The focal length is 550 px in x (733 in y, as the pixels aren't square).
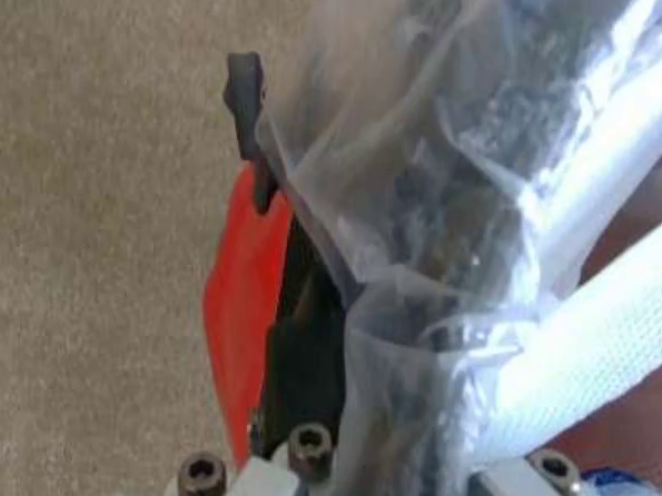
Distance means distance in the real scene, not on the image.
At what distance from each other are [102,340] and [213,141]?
0.16 meters

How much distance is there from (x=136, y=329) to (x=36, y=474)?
10.4 cm

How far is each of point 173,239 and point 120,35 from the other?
13.5 centimetres

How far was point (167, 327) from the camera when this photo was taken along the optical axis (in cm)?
42.2

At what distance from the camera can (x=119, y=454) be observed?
383 mm

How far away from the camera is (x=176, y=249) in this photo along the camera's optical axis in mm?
438

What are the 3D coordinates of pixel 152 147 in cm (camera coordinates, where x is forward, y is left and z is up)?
(44.5, 14.8, 6.2)

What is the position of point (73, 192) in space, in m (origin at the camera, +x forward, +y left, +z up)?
(0.402, 0.196, 0.032)

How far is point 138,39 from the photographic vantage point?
0.46 meters

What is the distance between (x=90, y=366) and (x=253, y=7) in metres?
0.30

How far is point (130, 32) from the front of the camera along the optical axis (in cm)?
45.4

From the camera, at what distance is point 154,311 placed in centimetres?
41.8

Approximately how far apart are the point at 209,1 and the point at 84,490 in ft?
1.10

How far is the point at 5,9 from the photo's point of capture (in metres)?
0.40

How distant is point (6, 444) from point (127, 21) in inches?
10.63

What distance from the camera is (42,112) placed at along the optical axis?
401 mm

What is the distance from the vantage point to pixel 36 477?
34.9cm

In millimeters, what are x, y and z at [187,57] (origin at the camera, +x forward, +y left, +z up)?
(480, 127, 125)
